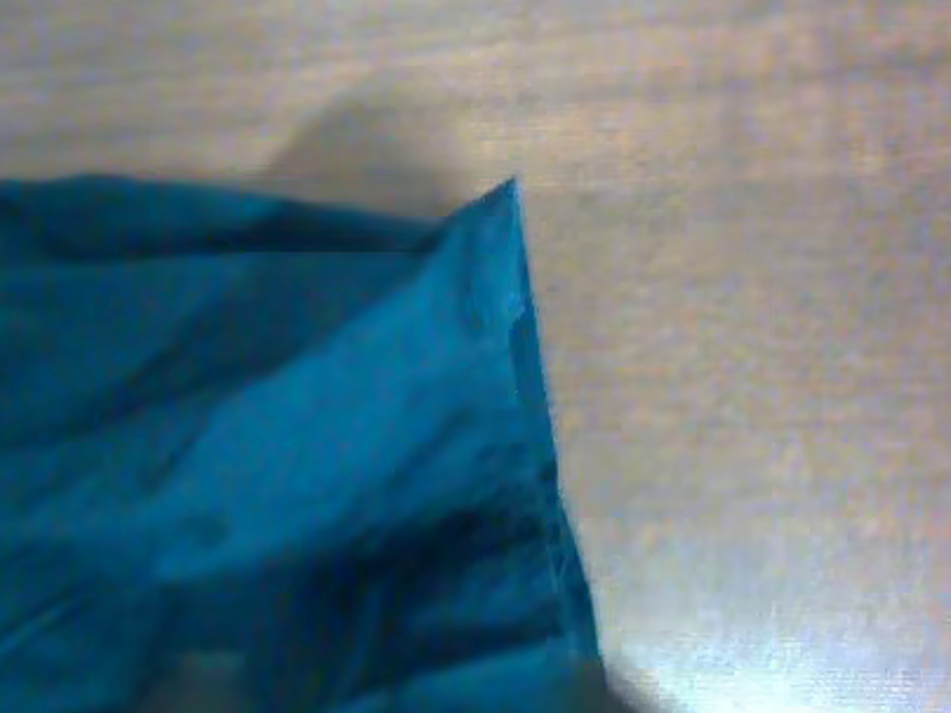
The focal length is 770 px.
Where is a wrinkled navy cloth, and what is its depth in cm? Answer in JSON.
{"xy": [83, 427], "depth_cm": 29.6}
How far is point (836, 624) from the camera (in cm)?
27.6
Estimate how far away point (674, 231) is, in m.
0.297
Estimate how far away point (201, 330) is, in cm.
29.8
